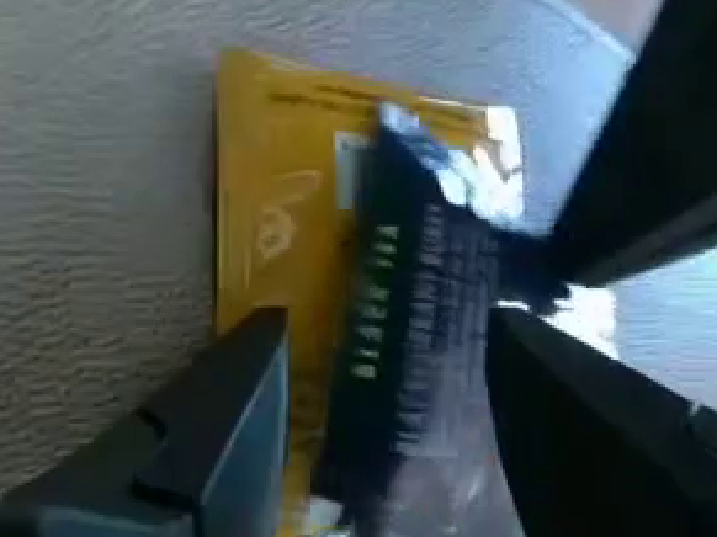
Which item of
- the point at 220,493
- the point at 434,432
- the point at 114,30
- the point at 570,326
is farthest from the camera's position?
the point at 570,326

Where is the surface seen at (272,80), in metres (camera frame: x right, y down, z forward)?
(-0.011, -0.025, 0.102)

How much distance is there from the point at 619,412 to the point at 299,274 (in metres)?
0.044

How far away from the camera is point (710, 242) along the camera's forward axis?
0.131m

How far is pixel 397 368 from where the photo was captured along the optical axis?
0.108m

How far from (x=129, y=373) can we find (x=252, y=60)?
0.042m

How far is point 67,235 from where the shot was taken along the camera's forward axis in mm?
84

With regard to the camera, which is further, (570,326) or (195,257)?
(570,326)

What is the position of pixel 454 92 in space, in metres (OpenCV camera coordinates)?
(0.015, -0.028, 0.127)

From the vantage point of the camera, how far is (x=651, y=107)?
0.124 metres

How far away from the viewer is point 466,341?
11.6cm

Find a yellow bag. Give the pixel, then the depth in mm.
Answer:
[287, 188], 102 mm

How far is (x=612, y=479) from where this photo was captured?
0.073 meters

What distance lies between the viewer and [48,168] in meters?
0.083

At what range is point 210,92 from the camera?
0.097 meters

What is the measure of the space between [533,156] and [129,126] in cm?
7.5

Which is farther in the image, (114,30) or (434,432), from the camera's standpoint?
(434,432)

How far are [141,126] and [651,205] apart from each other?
0.268ft
